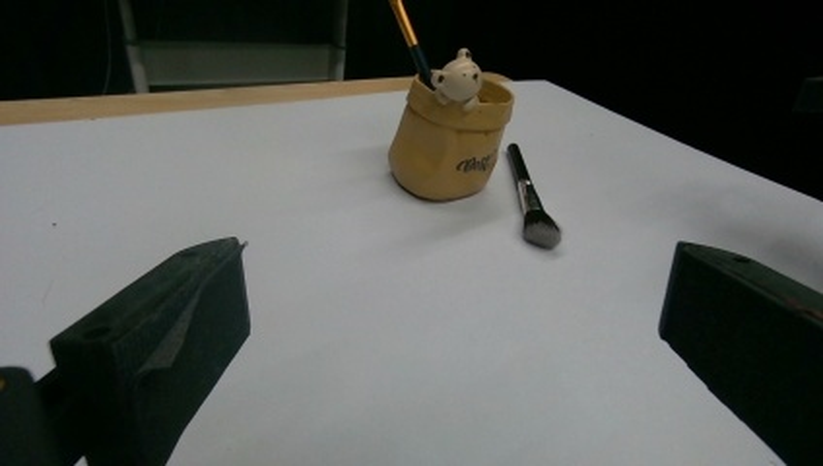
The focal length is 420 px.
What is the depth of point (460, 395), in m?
0.19
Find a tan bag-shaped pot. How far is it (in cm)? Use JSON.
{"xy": [443, 150], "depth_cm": 29.2}
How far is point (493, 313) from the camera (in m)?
0.24
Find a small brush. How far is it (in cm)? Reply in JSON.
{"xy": [540, 230], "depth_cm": 29.1}
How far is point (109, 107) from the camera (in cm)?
38.5
